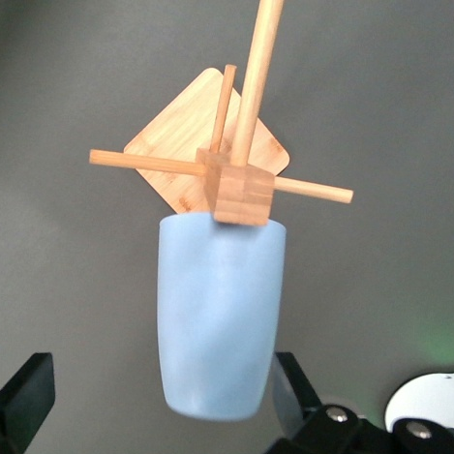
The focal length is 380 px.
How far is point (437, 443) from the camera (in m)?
0.09
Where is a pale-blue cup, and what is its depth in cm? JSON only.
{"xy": [220, 270], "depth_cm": 19.1}
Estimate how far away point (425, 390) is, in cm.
54.8
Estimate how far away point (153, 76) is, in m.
0.48
